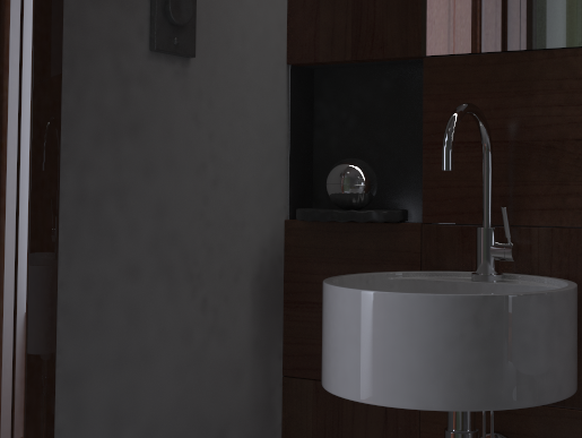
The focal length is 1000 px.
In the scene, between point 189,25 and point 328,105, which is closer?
point 189,25

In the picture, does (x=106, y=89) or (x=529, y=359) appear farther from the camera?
(x=106, y=89)

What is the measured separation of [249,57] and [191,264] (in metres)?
0.42

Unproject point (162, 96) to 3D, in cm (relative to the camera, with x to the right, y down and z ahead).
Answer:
(-22, -21, 175)

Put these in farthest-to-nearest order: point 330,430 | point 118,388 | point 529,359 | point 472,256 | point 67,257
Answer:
point 330,430 > point 472,256 > point 118,388 > point 67,257 > point 529,359

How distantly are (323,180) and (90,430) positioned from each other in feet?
2.50

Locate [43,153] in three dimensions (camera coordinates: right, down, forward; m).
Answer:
(-0.37, -0.10, 1.53)

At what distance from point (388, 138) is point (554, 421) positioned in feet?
2.17

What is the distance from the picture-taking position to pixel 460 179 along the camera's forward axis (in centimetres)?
185

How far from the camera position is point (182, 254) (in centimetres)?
181

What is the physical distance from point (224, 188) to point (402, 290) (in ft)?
1.26

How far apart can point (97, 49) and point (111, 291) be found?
39cm

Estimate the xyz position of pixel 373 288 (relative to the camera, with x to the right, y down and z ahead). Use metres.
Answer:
(0.15, 0.12, 1.80)

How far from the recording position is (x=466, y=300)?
56.4 inches

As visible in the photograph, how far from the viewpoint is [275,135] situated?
2034 millimetres

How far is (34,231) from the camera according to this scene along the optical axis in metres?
1.52

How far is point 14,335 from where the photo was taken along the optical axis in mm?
1533

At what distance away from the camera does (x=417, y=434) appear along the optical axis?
1909 millimetres

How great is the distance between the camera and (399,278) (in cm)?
182

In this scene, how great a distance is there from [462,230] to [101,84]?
2.29 feet

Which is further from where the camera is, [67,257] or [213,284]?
[213,284]

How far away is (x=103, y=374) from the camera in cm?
166

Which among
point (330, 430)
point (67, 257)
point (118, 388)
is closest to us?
point (67, 257)
